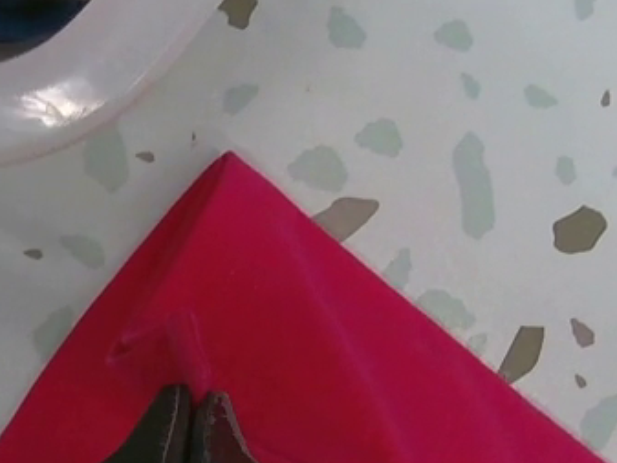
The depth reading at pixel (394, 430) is 219 mm.
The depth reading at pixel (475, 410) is 227 mm.
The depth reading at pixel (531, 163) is 232 mm.
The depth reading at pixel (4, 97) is 95 mm.
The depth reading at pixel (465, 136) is 226 mm.
